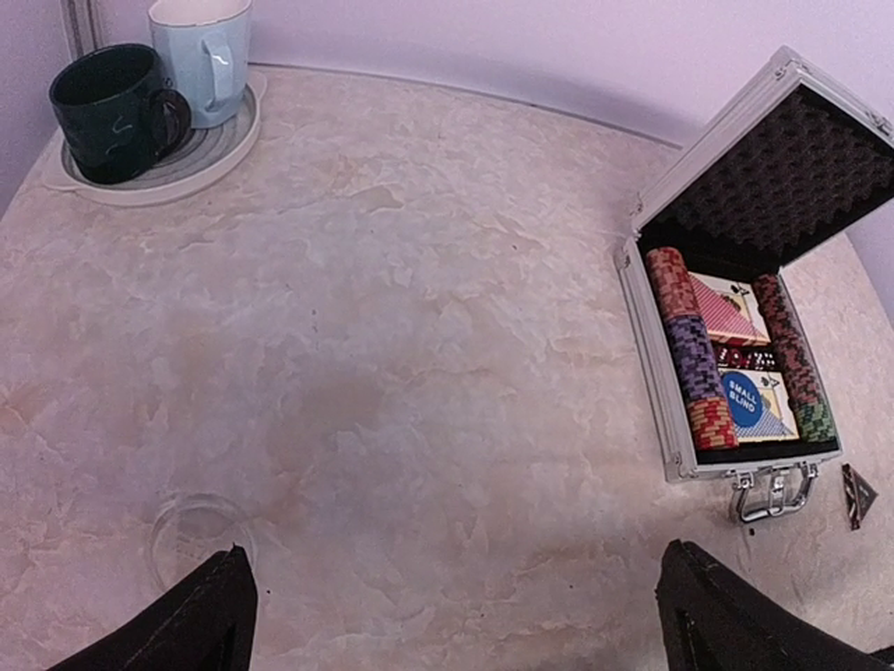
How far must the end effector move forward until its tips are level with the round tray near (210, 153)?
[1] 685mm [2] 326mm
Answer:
2
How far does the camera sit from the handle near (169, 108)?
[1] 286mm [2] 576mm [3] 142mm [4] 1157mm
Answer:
1
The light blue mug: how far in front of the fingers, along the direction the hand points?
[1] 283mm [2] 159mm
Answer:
1
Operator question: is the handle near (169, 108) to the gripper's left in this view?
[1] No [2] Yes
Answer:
2
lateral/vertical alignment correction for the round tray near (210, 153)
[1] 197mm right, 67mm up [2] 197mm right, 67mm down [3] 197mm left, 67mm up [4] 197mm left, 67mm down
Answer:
3
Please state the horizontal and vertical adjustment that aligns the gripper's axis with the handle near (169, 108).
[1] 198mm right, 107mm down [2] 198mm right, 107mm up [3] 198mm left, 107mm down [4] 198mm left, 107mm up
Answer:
4
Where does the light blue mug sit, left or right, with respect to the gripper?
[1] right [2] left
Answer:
2
